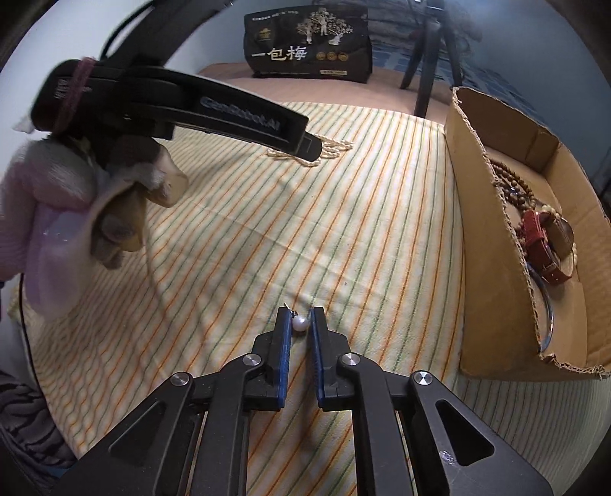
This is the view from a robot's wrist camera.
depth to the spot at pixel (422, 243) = 13.8 cm
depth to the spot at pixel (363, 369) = 7.2 cm
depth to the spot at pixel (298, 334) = 11.9 cm
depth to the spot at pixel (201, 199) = 18.2 cm
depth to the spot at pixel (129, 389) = 10.5 cm
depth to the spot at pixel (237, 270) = 14.2 cm
